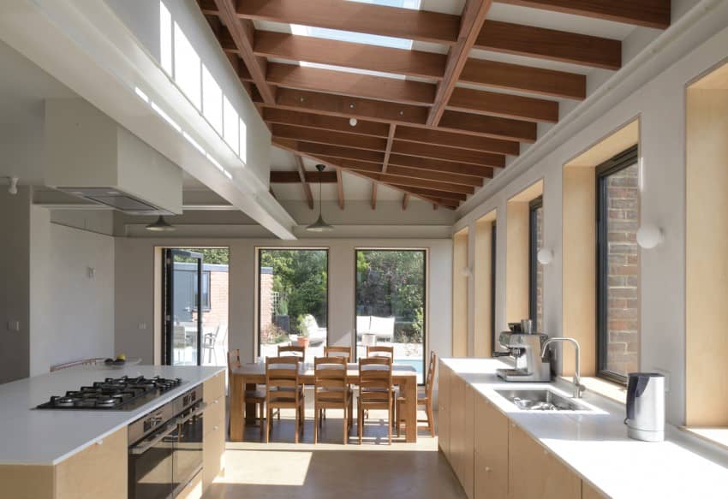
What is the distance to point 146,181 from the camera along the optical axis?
156 inches

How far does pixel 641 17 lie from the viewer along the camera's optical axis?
256 cm

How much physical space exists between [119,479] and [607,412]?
2.65 meters

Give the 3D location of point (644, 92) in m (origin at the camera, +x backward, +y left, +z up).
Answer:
(-2.98, -1.41, 0.79)

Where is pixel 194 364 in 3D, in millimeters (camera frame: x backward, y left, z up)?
(-10461, 2977, -2020)

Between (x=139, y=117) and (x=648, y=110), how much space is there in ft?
8.16

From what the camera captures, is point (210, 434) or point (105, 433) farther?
point (210, 434)

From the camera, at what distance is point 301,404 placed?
277 inches

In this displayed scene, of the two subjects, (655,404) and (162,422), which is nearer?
(655,404)

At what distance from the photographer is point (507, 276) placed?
6.01 metres

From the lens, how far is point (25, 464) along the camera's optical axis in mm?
2432

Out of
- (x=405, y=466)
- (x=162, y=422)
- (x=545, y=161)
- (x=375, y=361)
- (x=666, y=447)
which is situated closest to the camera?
(x=666, y=447)

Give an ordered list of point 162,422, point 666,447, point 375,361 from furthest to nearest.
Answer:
1. point 375,361
2. point 162,422
3. point 666,447

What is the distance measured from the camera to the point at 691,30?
251 cm

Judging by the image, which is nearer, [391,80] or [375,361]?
[391,80]

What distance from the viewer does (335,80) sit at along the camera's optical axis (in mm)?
4152

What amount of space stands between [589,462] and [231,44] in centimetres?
312

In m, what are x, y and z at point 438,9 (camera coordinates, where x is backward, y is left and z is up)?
(-2.97, -0.37, 1.20)

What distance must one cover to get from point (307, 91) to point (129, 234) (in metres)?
6.12

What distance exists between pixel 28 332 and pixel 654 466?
7139 millimetres

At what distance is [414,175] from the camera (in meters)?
7.16

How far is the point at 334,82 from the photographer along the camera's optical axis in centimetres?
415

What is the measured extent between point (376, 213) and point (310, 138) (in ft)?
13.1
